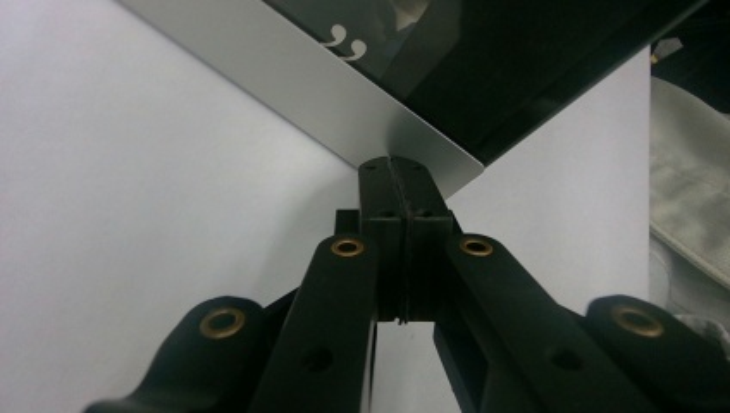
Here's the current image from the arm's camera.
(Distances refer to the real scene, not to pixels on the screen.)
1. Now find how far pixel <627, 136> is from pixel <334, 81>.
about 13.5 cm
2. 3.7 cm: is pixel <57, 346> farther than that from the camera? Yes or no?
yes
3. Depth of pixel <334, 81> from the viewer?
about 8.6 cm
4. Can you tell how far pixel <286, 172> is from the camera?
about 10.6 cm
5. Relative to the camera, is pixel <68, 229> nearer than pixel <627, 136>? Yes or no?
yes
